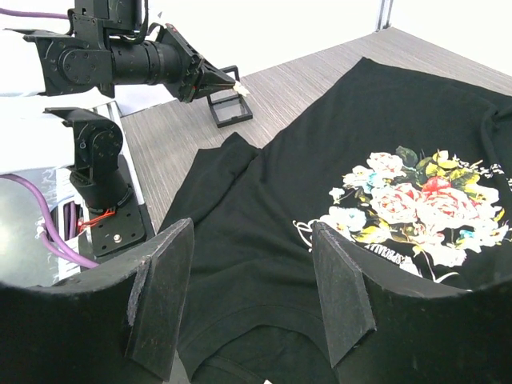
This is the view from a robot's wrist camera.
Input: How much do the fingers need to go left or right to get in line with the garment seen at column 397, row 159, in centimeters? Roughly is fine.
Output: 21 centimeters to the right.
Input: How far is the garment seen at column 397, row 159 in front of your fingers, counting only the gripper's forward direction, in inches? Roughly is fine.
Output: 10 inches.
